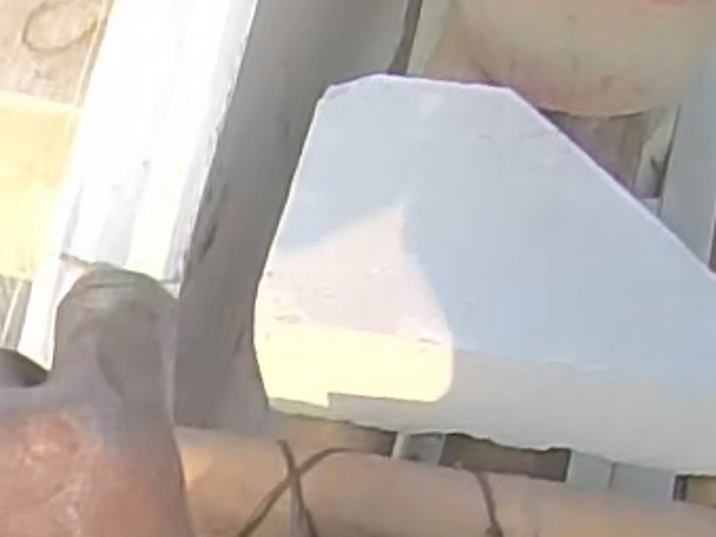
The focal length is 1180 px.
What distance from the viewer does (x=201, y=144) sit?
80.4 cm

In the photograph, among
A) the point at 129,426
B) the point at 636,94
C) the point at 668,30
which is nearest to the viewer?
the point at 129,426

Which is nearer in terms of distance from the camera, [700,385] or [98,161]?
[700,385]

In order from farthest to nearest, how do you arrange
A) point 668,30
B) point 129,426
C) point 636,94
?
1. point 636,94
2. point 668,30
3. point 129,426

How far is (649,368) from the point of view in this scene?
25.66 inches

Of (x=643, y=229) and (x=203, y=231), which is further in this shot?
(x=203, y=231)

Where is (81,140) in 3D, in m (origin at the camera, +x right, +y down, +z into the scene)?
(-0.190, -0.088, 0.817)

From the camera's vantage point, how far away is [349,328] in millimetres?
638

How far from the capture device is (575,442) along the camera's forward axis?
68.7 cm

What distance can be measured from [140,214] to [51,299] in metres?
0.082

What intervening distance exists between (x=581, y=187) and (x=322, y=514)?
237 mm

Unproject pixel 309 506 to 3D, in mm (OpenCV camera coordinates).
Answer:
(-27, 132, 657)

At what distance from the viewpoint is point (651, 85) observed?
862mm

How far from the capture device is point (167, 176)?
0.807 metres

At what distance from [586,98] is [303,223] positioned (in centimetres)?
27.6

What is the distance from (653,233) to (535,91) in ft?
0.782

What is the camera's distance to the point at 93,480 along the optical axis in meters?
0.190

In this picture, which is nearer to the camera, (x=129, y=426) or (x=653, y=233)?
(x=129, y=426)

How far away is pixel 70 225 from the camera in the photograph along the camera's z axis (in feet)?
2.663

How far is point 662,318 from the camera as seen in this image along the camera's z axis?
63.8 cm

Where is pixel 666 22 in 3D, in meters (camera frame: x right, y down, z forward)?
(0.202, -0.162, 0.766)

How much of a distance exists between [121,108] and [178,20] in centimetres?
7.3

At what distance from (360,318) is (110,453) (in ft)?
1.474
